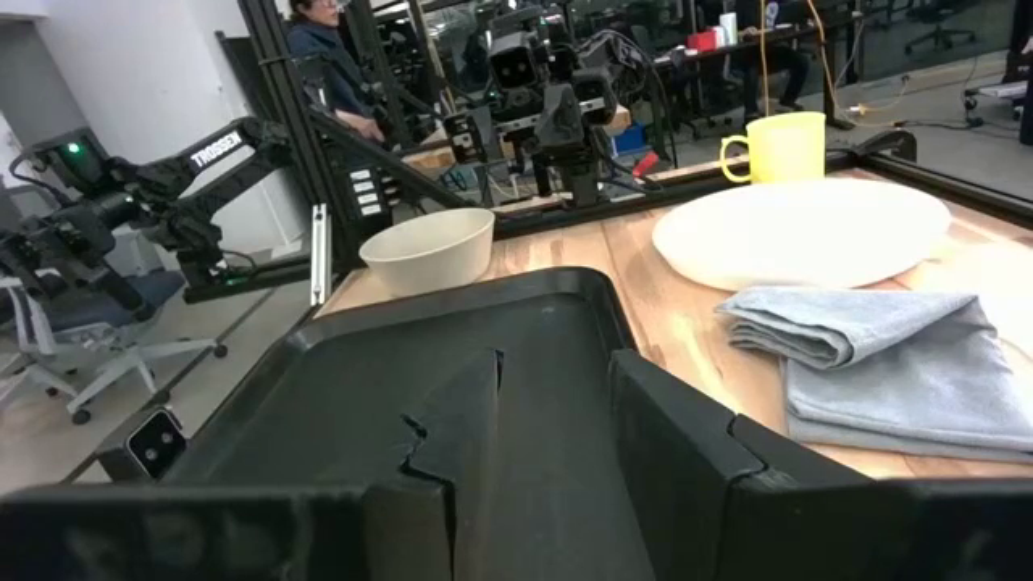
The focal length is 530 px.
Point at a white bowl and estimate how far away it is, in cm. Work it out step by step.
Position in the image: (428, 255)
Edge pixels: (368, 264), (490, 240)
Size in pixels = sqrt((490 - 368)^2 + (264 - 240)^2) = 124 px
Physical size: about 14.2 cm
Depth = focal length * physical size / size in pixels = 530 * 14.2 / 124 = 60.7 cm
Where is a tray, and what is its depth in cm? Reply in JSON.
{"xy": [302, 428], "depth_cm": 43.0}
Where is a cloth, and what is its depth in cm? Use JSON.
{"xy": [898, 380], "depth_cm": 31.6}
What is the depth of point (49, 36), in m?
3.461
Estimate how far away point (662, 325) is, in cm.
45.4
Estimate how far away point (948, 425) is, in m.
0.275
